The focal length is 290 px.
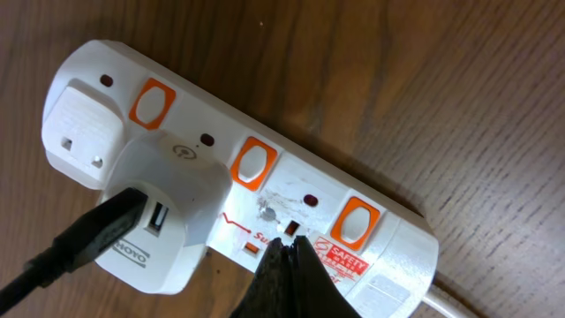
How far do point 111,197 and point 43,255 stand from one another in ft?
0.081

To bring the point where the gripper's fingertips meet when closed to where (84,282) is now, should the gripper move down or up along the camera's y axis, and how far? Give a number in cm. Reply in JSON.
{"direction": "down", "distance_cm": 6.0}

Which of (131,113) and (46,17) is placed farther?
(46,17)

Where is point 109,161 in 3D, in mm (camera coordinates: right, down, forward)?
(-83, 2, 140)

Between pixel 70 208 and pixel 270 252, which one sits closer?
pixel 270 252

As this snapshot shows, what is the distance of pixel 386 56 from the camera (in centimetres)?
13.1

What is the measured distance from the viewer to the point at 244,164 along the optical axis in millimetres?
133

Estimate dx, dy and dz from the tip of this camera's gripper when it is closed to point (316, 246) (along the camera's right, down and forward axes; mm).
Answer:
(18, 7, 41)

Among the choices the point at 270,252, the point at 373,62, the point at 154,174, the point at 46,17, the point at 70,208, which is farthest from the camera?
the point at 70,208

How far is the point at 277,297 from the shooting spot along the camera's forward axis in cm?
6.0

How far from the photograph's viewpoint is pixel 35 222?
20.8 centimetres

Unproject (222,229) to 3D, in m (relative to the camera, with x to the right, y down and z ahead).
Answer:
(-0.029, 0.036, 0.144)

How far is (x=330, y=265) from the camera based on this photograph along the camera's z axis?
0.137 m

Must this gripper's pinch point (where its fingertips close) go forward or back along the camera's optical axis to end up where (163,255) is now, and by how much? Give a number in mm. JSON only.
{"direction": "forward", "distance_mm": 20}

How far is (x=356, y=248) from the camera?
0.132 m

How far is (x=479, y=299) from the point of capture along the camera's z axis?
15.4cm

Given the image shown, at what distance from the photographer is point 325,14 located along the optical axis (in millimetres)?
131

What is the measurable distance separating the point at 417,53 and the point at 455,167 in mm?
58

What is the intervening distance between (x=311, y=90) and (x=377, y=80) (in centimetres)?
3.1

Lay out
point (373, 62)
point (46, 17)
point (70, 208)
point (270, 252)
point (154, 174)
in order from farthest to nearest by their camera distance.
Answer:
point (70, 208)
point (46, 17)
point (373, 62)
point (154, 174)
point (270, 252)

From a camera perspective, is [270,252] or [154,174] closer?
[270,252]

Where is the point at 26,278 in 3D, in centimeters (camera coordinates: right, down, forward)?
(-6.4, 3.1, 7.2)

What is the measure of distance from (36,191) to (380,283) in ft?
0.753

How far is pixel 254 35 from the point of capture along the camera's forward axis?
0.457ft

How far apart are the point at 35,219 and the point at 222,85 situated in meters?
0.179

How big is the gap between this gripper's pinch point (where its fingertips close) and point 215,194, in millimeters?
36

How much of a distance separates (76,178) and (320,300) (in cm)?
14.5
